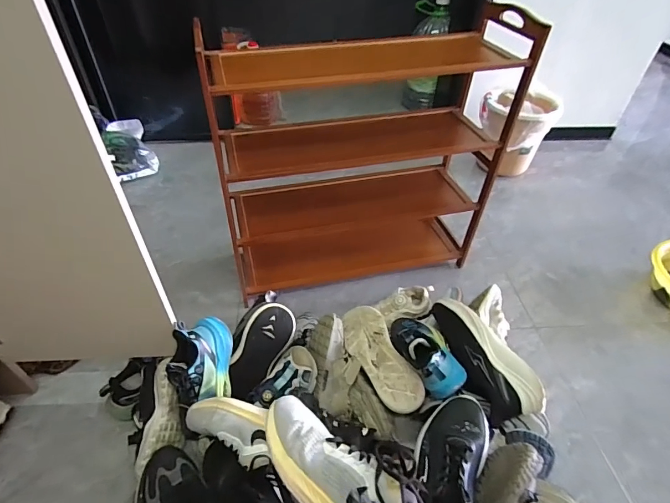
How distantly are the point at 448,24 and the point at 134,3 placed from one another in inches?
66.39

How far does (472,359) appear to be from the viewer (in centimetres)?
80.9

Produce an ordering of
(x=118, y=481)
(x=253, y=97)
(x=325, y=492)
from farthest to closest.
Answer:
(x=253, y=97), (x=118, y=481), (x=325, y=492)

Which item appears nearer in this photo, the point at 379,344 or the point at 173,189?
the point at 379,344

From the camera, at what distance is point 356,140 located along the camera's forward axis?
1061 millimetres

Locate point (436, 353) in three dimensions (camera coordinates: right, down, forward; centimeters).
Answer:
(19.8, 20.1, 78.3)

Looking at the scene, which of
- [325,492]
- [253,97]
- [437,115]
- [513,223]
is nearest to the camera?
[325,492]

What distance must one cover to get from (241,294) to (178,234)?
0.382 m

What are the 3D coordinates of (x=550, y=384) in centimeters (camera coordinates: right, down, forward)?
(51.3, 31.7, 96.3)

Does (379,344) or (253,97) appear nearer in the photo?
(379,344)

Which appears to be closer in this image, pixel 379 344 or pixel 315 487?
pixel 315 487

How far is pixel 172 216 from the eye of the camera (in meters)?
1.371

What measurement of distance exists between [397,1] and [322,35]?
0.489 metres

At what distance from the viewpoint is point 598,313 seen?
3.610ft

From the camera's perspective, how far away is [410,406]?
0.806 metres

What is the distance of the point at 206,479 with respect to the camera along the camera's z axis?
2.134 feet

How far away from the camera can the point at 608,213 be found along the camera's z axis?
1.442 m

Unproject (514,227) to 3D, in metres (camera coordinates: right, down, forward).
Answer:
(0.602, -0.078, 1.374)

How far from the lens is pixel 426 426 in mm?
746

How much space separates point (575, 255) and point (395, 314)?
0.651 metres

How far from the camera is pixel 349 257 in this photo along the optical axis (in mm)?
1293

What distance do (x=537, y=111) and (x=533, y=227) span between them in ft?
1.423

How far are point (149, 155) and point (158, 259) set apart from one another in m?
0.565
